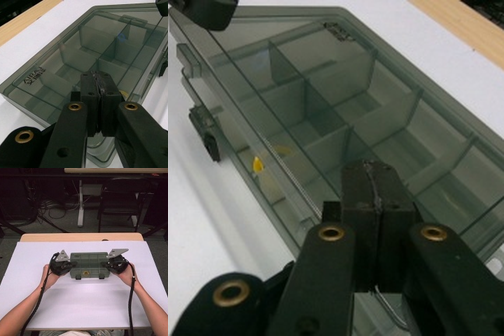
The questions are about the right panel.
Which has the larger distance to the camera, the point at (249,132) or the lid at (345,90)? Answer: lid at (345,90)
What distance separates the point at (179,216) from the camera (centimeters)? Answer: 18.5
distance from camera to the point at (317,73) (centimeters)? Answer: 20.9
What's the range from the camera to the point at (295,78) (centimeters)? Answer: 20.9
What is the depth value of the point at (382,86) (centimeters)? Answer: 24.2
